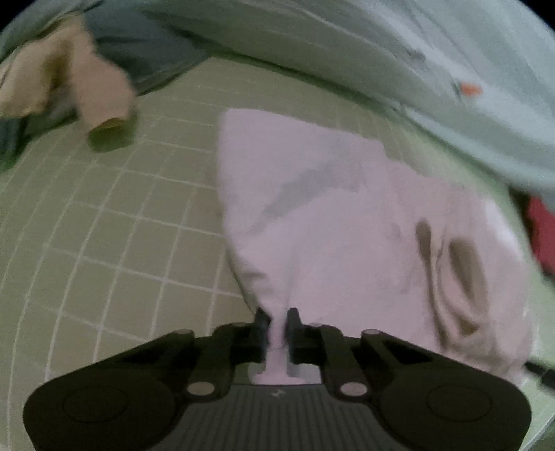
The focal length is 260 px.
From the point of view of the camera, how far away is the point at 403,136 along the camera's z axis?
0.414 m

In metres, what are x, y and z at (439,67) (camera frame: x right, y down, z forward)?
(0.277, -0.308, 0.304)

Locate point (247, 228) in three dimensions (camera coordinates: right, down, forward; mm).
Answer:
(-21, -12, 178)

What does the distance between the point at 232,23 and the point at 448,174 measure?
0.470 m

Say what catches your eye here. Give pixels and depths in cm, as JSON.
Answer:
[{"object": "green grid-patterned sheet", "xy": [104, 226], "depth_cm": 18.6}]

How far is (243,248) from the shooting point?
169 mm

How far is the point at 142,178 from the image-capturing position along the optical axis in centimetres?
21.8

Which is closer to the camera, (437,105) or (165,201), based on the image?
(165,201)

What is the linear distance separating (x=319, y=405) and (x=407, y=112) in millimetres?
542

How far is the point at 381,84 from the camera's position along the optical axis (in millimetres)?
376

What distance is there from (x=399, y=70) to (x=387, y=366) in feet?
1.524

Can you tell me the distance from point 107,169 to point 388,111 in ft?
1.662

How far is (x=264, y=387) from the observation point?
6.0 centimetres

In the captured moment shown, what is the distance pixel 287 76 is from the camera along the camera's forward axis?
0.394m

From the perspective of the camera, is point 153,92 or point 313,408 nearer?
point 313,408

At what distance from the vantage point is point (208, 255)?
202 mm

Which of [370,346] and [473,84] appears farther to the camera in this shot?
[473,84]

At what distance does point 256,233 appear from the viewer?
0.178 meters
